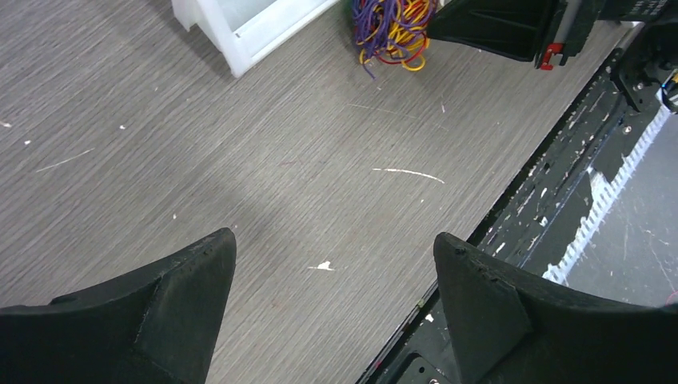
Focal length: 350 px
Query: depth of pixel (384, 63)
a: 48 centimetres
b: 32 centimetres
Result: b: 32 centimetres
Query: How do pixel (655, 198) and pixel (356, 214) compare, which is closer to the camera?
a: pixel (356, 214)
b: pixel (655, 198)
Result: a: pixel (356, 214)
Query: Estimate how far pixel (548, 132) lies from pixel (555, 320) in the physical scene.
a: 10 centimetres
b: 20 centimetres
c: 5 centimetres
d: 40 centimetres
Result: d: 40 centimetres
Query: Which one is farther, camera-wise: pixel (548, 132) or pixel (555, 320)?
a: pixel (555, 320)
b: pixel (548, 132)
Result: b: pixel (548, 132)
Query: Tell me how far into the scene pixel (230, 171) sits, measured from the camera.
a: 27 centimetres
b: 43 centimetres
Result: a: 27 centimetres
